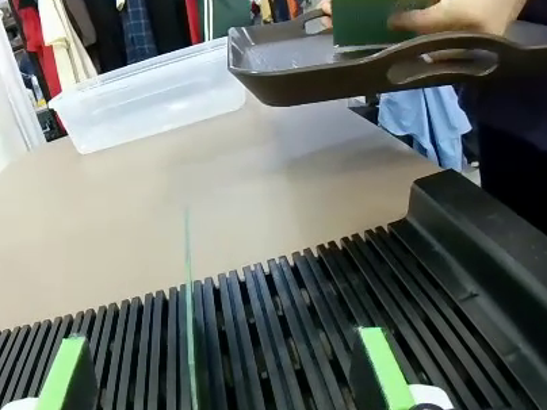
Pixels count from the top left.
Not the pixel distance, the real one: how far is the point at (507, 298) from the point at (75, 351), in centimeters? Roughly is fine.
Around 18 cm, point to point.

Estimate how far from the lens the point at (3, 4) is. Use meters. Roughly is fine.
2.02 m from the camera.

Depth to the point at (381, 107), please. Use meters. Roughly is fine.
The depth is 1.91 m.

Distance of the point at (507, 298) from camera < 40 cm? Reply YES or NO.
YES.

